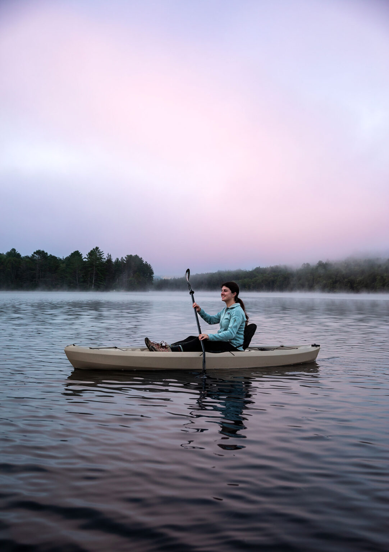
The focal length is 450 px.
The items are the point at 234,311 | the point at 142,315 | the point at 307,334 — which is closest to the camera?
the point at 234,311

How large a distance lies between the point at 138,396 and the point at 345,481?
4.27 meters

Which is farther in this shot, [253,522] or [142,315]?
[142,315]

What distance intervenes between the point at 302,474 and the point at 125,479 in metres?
1.68

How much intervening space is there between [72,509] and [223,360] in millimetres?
6576

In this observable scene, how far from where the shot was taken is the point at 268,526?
11.1 feet

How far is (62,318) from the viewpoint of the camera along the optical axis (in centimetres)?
2628

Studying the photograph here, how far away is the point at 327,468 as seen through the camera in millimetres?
4480

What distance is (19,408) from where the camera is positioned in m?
6.65

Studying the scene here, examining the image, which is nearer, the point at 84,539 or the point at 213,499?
the point at 84,539

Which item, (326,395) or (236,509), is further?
(326,395)

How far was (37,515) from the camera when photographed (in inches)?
136

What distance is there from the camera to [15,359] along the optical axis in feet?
36.9

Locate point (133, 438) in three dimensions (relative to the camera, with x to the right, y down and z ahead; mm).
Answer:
(-713, 1918, 5309)

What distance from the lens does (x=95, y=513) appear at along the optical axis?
351cm

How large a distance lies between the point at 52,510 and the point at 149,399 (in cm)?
399

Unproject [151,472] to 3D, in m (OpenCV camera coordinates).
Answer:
(-0.41, 1.88, 4.32)

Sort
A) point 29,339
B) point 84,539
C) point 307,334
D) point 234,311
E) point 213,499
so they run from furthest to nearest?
1. point 307,334
2. point 29,339
3. point 234,311
4. point 213,499
5. point 84,539

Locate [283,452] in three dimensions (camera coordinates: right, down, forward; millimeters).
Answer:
(971, 1931, 4922)

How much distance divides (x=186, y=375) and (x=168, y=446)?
15.6 ft

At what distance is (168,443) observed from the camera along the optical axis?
518 cm

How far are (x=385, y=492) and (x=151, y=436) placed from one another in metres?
2.64

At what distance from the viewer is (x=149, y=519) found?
3443mm
